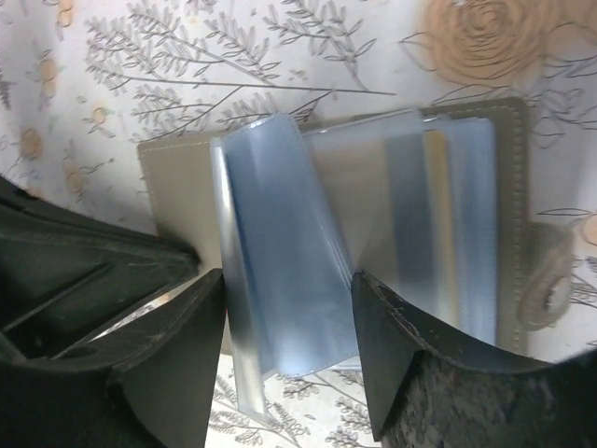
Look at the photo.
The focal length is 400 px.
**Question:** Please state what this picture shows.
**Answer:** The picture shows a black gripper holding a flat, blue and translucent item at an open wallet-like holder on a patterned cloth.

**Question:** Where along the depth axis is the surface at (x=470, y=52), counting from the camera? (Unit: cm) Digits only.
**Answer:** 13.6

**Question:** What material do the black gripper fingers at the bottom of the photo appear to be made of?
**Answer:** They appear to be made of a textured black plastic or rubber-like material.

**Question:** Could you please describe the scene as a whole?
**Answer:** A flat, greyish-beige holder with blue and clear layers rests on a white surface decorated with leafy branches and tan, flower-like swirls. Black gripper fingers reach in from the bottom of the view and close around one of the blue, translucent layers. Another dark, pointed object extends in from the left.

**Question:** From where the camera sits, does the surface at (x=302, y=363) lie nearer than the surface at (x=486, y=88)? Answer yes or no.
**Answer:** No

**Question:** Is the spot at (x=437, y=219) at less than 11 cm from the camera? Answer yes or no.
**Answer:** No

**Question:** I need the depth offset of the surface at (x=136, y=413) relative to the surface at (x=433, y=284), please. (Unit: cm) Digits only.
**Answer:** -8.3

